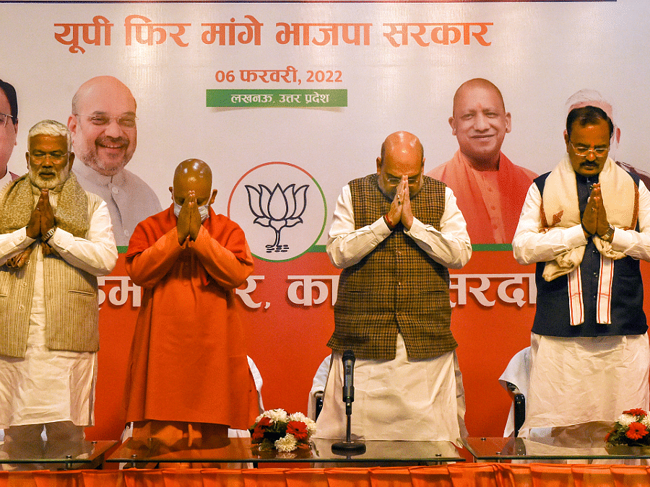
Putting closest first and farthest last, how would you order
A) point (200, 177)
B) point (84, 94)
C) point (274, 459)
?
point (274, 459)
point (200, 177)
point (84, 94)

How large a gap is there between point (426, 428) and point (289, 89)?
2302 mm

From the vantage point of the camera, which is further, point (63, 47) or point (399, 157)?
point (63, 47)

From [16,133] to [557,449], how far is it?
3.66 meters

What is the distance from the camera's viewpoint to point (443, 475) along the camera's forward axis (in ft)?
9.44

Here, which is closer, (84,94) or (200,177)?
(200,177)

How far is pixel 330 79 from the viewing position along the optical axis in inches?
192

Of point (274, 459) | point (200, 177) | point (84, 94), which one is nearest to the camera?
point (274, 459)

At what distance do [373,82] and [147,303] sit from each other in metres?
2.10

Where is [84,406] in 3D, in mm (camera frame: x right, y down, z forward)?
(-1143, 777, 3704)

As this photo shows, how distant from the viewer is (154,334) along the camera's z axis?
358 centimetres

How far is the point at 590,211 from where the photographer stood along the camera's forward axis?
367cm

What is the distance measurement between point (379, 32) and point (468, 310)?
182 centimetres

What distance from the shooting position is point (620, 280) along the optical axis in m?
3.72

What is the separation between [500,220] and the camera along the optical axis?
16.0 ft

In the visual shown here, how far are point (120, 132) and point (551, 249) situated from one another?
270cm

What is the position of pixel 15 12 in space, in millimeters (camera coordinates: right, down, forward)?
(-1917, -1432, 4813)

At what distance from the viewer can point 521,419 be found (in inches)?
149

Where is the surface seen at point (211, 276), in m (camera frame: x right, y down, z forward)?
(-0.53, 0.15, 3.63)

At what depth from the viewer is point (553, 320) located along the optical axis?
373 centimetres

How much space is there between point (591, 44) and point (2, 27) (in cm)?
364

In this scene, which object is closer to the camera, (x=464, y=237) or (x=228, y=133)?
(x=464, y=237)

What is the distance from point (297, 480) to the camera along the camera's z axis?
113 inches
